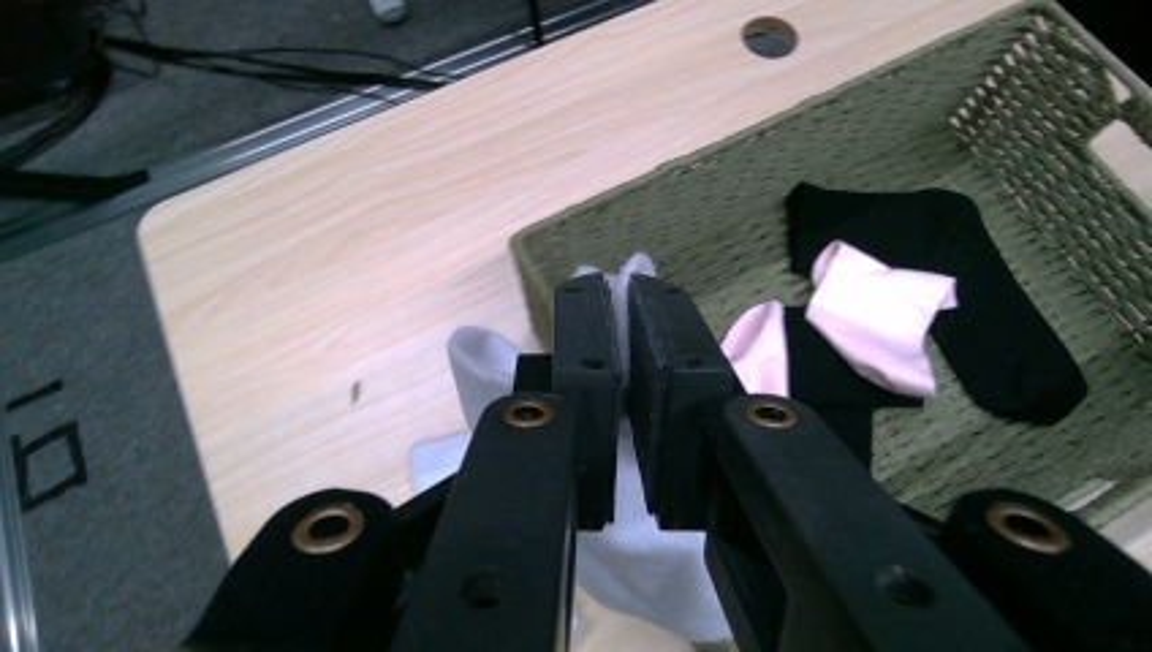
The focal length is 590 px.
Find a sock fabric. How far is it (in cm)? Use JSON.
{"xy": [916, 229], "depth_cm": 43.5}
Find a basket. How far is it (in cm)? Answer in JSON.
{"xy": [974, 120], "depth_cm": 45.6}
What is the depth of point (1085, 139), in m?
0.389
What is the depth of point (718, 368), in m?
0.085
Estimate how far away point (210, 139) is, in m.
1.273
